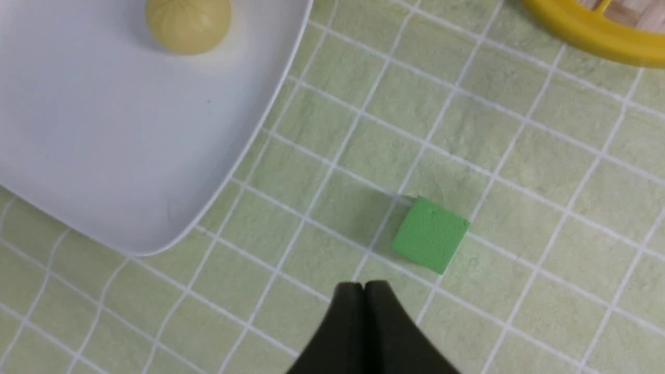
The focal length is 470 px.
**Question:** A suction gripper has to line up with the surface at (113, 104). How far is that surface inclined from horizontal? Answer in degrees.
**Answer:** 1

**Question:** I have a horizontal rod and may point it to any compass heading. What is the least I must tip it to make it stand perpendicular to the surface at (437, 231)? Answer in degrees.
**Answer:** 89

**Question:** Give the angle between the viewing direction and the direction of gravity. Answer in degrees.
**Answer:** 12

